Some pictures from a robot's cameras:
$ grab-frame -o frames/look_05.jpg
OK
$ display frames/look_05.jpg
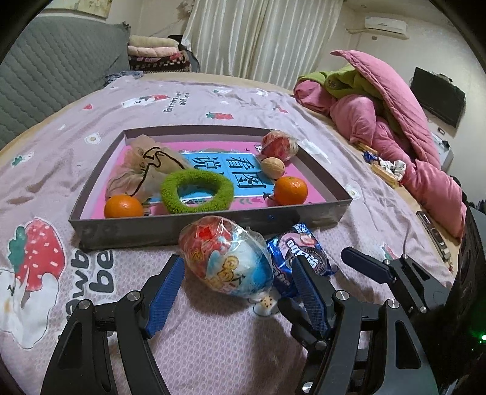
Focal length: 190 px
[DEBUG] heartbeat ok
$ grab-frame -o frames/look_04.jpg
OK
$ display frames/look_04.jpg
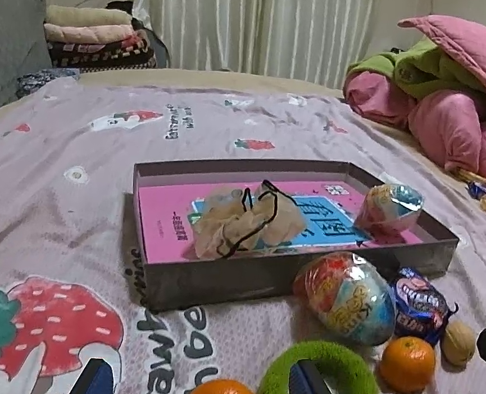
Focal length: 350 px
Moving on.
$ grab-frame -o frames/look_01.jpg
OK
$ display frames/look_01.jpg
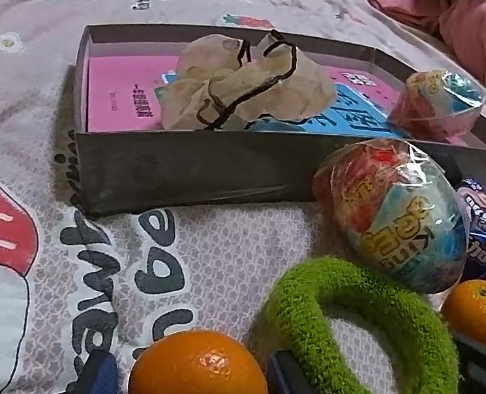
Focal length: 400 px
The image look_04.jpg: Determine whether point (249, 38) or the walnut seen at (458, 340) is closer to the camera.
walnut seen at (458, 340)
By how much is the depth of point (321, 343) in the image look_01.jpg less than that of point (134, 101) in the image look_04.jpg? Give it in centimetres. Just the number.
72.6
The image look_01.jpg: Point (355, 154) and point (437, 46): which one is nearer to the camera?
point (355, 154)
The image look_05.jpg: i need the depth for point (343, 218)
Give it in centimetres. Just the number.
22.4
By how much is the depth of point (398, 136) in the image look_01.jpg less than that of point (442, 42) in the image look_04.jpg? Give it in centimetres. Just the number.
44.9
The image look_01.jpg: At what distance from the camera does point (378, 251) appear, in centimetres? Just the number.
15.4
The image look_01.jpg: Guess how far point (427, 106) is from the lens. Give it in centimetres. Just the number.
27.1
